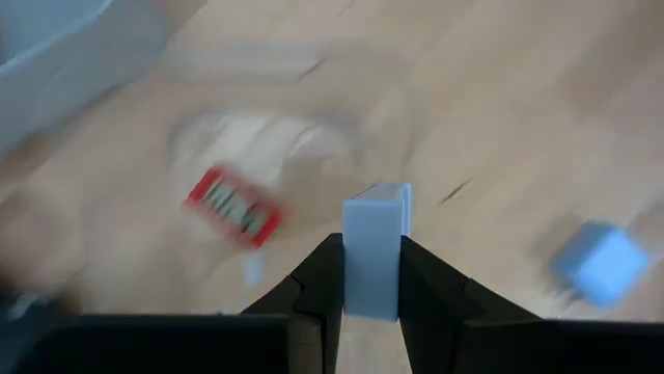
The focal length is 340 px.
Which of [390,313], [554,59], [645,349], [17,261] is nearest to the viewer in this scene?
[645,349]

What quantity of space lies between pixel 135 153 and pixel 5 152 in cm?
8.8

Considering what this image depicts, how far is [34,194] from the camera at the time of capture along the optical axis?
242 mm

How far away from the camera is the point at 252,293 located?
0.263 meters

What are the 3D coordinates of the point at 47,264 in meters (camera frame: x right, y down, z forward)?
(-0.213, 0.055, 0.246)

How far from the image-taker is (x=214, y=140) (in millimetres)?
253

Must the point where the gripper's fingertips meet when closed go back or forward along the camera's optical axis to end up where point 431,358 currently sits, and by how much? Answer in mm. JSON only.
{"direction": "back", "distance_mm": 40}

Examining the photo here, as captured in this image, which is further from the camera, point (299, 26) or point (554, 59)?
point (554, 59)

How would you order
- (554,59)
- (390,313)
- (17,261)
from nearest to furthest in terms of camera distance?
(390,313) → (17,261) → (554,59)

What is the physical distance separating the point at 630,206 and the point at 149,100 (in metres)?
0.410

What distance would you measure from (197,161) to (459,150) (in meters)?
0.207

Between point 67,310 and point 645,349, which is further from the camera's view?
point 67,310

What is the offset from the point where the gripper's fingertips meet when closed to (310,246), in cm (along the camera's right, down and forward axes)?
(-2.9, 2.5, 15.6)

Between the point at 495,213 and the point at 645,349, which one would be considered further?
the point at 495,213

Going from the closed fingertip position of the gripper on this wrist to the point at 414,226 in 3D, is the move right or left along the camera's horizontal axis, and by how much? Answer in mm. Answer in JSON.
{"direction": "right", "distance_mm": 55}

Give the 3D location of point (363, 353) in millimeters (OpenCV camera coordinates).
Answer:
(23, 134, 275)

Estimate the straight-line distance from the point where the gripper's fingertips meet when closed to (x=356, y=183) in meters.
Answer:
0.159

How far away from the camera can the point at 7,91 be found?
17.9 cm

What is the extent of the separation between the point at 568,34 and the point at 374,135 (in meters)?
0.187

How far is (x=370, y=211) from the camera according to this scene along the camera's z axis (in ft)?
0.296

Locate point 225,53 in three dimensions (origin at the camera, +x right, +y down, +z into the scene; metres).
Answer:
(-0.082, -0.103, 0.251)

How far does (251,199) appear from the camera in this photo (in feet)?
0.830

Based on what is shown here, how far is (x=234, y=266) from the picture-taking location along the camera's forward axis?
0.260 meters

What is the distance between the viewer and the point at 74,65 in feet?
0.627

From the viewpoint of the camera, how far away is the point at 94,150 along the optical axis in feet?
0.802

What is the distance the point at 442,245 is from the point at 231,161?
0.182 metres
